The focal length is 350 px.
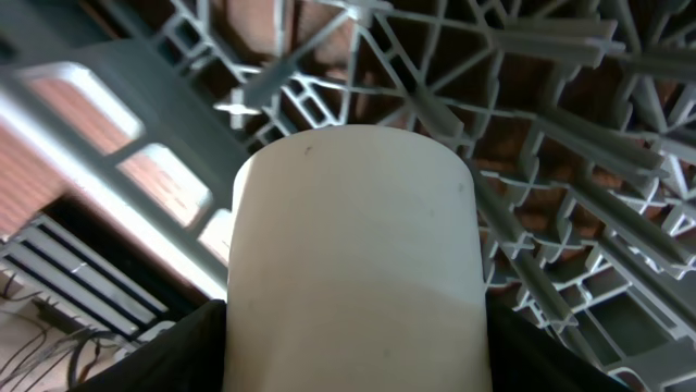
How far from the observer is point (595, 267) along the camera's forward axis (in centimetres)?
24.5

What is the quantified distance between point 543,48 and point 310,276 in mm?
159

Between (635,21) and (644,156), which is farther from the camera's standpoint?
(635,21)

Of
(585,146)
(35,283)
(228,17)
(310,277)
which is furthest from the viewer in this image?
(35,283)

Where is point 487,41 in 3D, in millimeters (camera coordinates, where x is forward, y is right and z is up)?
(179, 70, 79)

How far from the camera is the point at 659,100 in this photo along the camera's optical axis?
198 millimetres

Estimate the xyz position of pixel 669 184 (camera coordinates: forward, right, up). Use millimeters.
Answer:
(219, 200, 8)

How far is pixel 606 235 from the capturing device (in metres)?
0.236

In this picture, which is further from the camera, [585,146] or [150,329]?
[150,329]

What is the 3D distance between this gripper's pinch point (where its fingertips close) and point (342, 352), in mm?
31

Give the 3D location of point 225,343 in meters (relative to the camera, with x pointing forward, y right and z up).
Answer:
(0.085, -0.030, -0.036)

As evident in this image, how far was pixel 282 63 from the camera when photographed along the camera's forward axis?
0.590ft

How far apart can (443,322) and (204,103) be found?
0.573 ft

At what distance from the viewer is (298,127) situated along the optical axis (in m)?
0.202

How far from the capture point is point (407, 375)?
0.065 m

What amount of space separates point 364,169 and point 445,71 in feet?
0.447

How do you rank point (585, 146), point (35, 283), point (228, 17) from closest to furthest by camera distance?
point (585, 146) < point (228, 17) < point (35, 283)

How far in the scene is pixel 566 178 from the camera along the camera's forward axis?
220mm

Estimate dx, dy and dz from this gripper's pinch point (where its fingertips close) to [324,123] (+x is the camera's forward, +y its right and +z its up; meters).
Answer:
(0.103, -0.014, 0.075)

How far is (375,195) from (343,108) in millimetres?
130

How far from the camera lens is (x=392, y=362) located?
0.065 metres

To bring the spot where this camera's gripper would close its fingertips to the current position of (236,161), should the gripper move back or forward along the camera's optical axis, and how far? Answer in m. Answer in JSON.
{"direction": "forward", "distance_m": 0.093}

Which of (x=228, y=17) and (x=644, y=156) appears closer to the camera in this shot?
(x=644, y=156)

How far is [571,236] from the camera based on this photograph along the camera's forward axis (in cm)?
23.3

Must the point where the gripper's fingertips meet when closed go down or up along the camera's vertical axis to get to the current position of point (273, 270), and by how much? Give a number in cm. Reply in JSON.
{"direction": "up", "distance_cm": 1.8}

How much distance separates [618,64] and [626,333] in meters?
0.177

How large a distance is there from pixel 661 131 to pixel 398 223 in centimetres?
21.4
